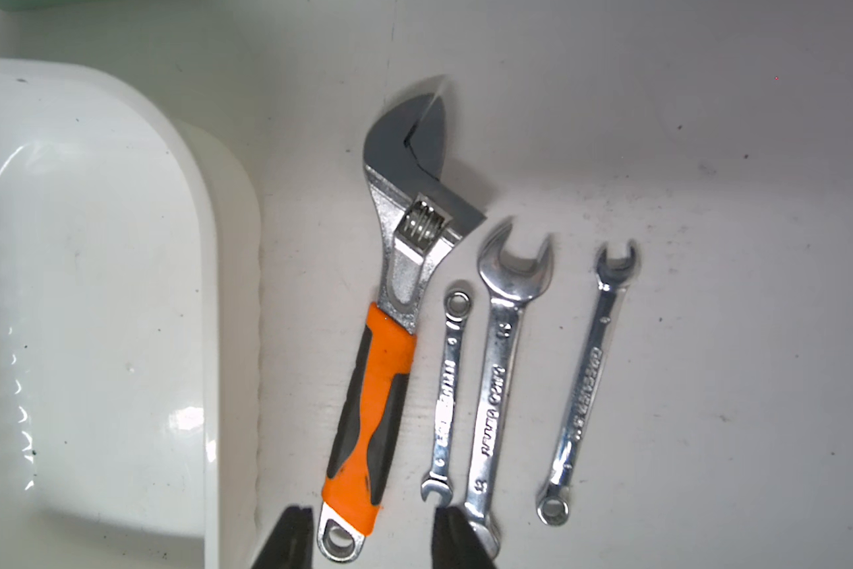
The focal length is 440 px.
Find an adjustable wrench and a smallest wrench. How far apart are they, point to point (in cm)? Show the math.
Adjustable wrench: pixel (428, 218), depth ≈ 17.5 cm
Smallest wrench: pixel (436, 482), depth ≈ 20.6 cm
Difference in the image plane ≈ 11.0 cm
Depth difference = 20.6 - 17.5 = 3.1 cm
Total distance = sqrt(difference in the image plane^2 + depth difference^2) = sqrt(11.0^2 + 3.1^2) = 11.4 cm
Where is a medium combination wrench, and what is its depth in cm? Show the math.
Pixel: (617, 270)
Opposite edges: (552, 525), (618, 259)
Apparent span = sqrt((618 - 552)^2 + (525 - 259)^2) = 274 px
Physical span ≈ 11.4 cm
Depth = focal length * physical span / apparent span = 440 * 11.4 / 274 = 18.3 cm
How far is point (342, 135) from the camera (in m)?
0.185
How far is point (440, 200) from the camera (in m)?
0.173
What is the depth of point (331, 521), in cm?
21.1
